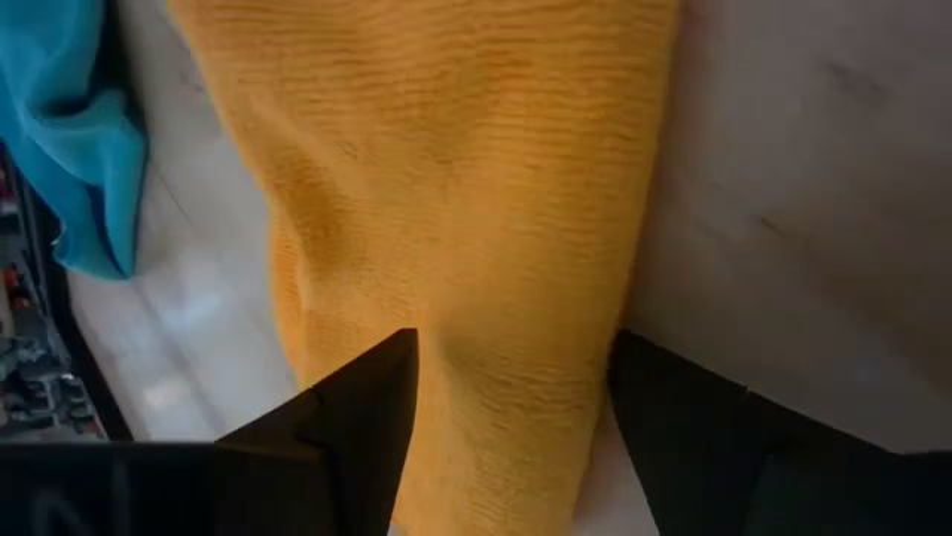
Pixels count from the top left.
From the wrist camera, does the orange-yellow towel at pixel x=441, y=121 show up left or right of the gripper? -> Left.
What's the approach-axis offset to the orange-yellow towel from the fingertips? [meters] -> 0.015m.
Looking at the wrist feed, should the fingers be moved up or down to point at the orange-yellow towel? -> Up.
